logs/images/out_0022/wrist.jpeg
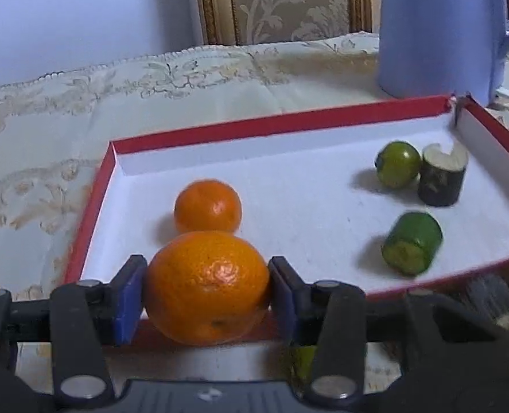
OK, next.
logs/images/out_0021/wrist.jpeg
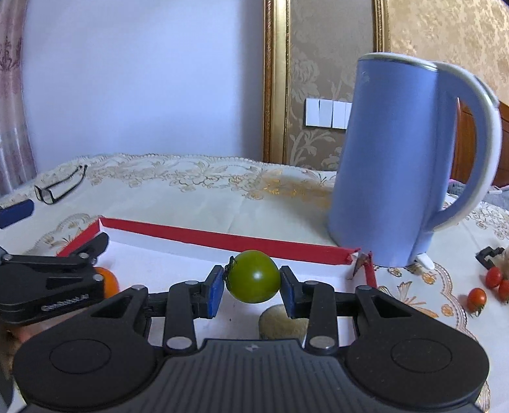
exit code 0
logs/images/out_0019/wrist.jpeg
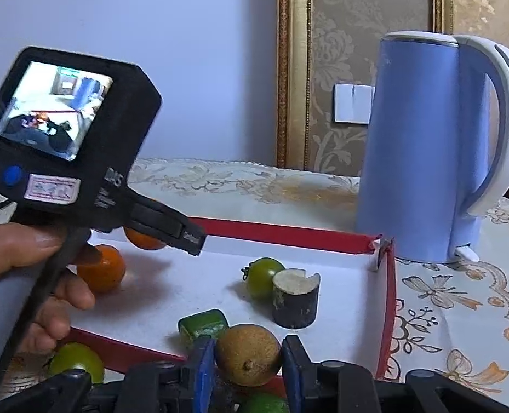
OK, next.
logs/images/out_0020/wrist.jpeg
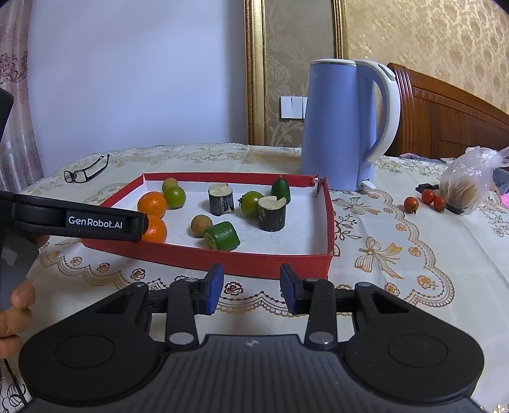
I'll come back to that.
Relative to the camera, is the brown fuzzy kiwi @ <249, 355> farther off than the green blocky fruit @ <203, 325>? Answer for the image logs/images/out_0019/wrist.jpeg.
No

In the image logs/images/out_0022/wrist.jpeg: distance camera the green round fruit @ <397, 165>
291mm

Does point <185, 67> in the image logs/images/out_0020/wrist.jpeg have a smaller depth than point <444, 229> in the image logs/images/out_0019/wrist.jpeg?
No

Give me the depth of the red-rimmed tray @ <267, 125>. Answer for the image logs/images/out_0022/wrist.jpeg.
346mm

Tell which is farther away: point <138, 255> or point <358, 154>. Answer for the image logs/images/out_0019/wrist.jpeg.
Point <358, 154>

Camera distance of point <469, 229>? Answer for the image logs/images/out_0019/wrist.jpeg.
379mm

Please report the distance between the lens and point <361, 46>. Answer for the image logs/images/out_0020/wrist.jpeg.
763mm

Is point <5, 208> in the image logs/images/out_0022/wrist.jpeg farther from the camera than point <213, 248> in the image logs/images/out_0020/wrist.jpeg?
Yes

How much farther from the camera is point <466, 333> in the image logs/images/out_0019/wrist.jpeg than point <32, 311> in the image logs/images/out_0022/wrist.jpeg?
190mm

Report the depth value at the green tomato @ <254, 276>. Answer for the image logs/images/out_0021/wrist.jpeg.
124mm

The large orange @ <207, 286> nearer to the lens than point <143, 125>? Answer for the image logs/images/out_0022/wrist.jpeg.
Yes

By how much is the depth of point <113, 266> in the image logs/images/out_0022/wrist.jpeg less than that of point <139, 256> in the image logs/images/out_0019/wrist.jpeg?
132mm

